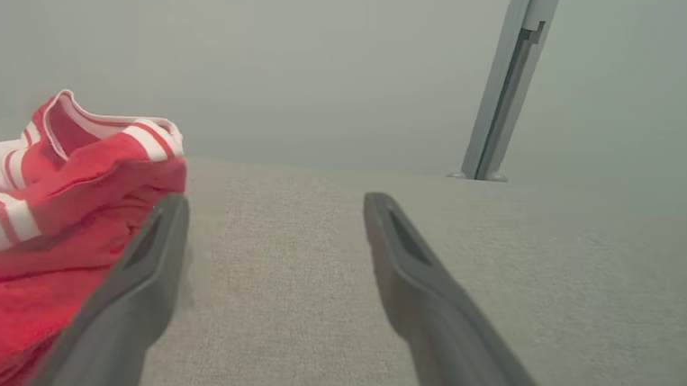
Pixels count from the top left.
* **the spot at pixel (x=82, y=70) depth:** 25 inches
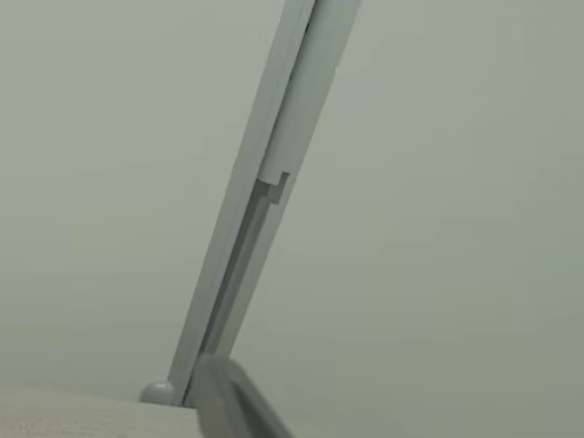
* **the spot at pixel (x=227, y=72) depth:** 27 inches
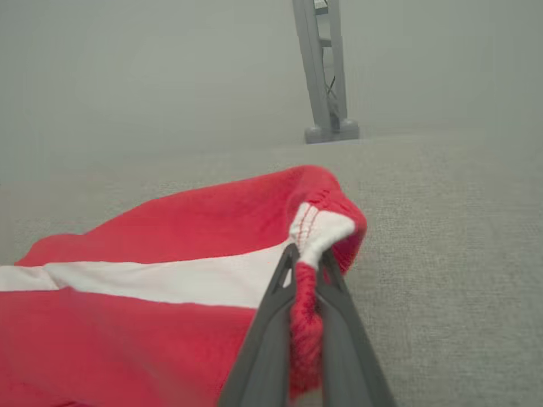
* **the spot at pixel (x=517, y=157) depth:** 9 inches
